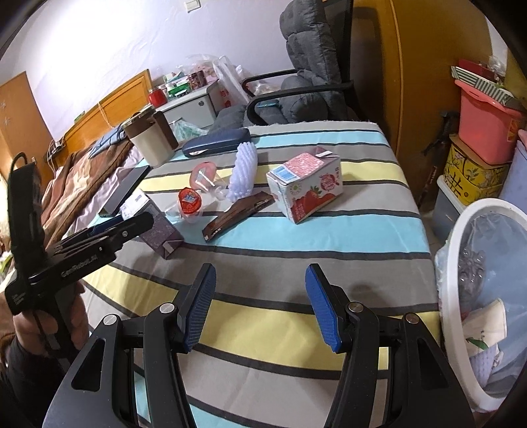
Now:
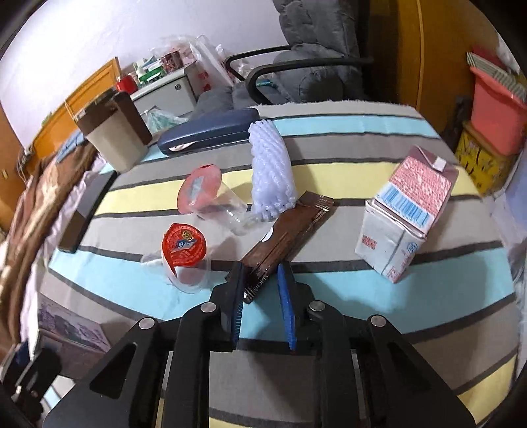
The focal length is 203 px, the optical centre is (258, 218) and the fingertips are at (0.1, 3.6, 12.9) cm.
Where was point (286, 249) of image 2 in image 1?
[236, 216]
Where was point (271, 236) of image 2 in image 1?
[229, 210]
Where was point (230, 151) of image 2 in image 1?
[227, 157]
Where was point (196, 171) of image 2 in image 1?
[201, 164]
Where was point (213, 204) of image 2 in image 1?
[209, 184]
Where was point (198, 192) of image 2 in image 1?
[202, 177]
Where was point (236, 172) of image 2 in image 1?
[227, 169]
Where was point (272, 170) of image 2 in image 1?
[240, 173]
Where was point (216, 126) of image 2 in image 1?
[221, 140]
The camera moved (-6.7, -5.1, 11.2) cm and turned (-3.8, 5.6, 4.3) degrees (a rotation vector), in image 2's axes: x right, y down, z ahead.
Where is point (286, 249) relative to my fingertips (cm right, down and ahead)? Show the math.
Match in image 1: (236, 216)
Lens distortion: small
Corrected for the turn = (236, 216) rotated by (3.8, -5.6, -4.3) degrees = (215, 205)
Parallax in x = 215 - 286 = -71 px
Pixels from centre = 215 - 258 = -43 px
Depth = (focal length × move right - pixels from centre × move ahead) / parallax = (203 × (-6.7) - (-43) × 11.2) / (-71) = (-1360.1 - (-481.6)) / (-71) = -878.5 / (-71) = 12.4 cm
Right of the camera = (x - centre x) × depth / focal length = (286 - 258) × 12.4 / 203 = 1.7 cm
Down from the camera = (y - centre y) × depth / focal length = (249 - 218) × 12.4 / 203 = 1.9 cm
Offset = (right, down, depth) - fingertips = (1.7, 1.9, 12.4) - (0.1, 3.6, 12.9) = (1.6, -1.7, -0.5) cm
Between the fingers? no
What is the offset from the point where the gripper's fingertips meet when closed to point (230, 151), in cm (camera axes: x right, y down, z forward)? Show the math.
Match in image 1: (227, 157)
Lens distortion: small
Corrected for the turn = (227, 157) rotated by (3.8, -5.6, -4.3) degrees = (200, 144)
Parallax in x = 200 - 230 = -30 px
Pixels from centre = 200 - 258 = -58 px
Depth = (focal length × move right - pixels from centre × move ahead) / parallax = (203 × (-6.7) - (-58) × 11.2) / (-30) = (-1360.1 - (-649.6)) / (-30) = -710.5 / (-30) = 23.7 cm
Right of the camera ≈ -3.4 cm
Down from the camera ≈ -8.2 cm
Offset = (right, down, depth) - fingertips = (-3.4, -8.2, 23.7) - (0.1, 3.6, 12.9) = (-3.5, -11.8, 10.8) cm
Between the fingers? no
